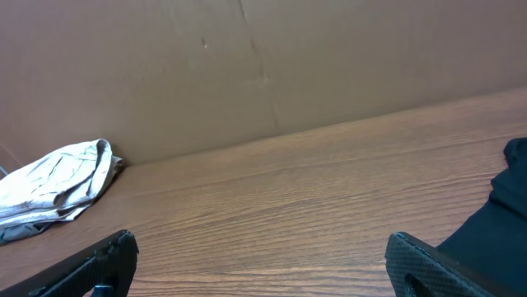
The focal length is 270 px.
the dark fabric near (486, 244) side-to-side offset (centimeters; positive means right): +22.1
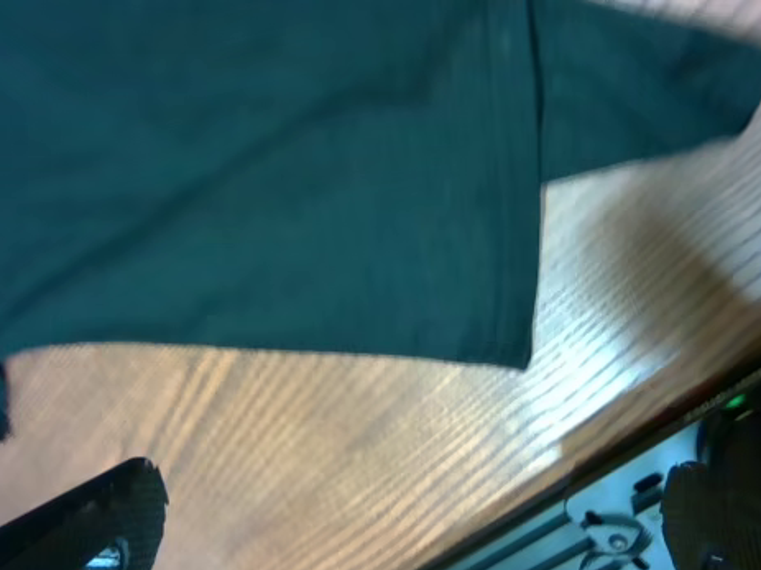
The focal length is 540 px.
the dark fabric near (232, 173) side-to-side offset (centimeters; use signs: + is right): -10.1
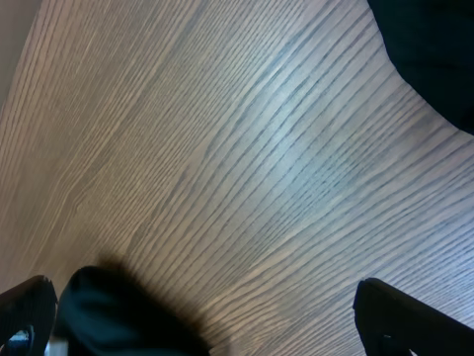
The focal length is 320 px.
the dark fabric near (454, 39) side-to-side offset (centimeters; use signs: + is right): +17.0
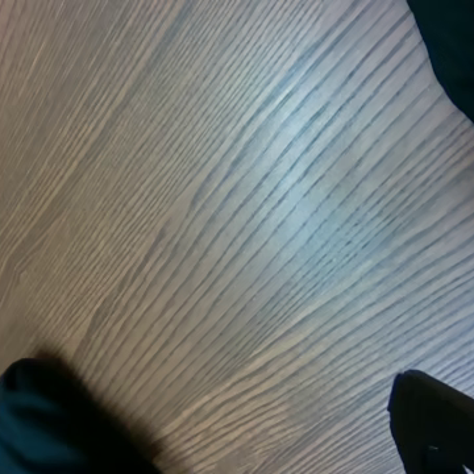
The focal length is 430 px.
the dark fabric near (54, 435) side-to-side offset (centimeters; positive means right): -12.1
